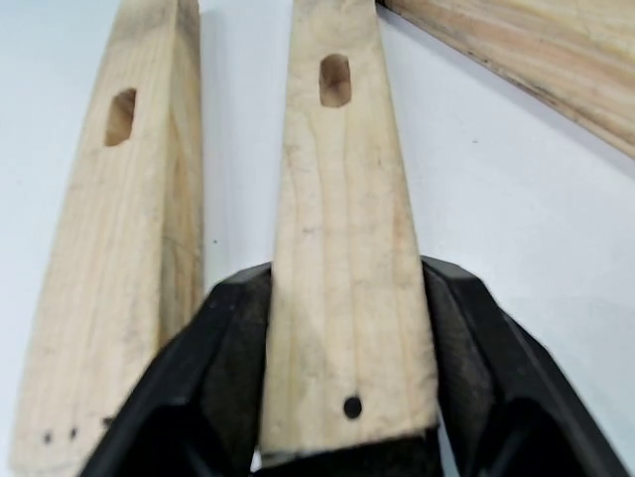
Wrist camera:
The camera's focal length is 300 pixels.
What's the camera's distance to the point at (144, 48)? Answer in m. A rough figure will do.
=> 0.14 meters
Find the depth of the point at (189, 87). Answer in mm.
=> 139 millimeters
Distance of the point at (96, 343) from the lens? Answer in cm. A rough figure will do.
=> 8 centimeters
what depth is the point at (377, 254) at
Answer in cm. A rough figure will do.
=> 8 centimeters
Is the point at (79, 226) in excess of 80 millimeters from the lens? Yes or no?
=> yes
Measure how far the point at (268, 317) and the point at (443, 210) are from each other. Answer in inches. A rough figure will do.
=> 3 inches
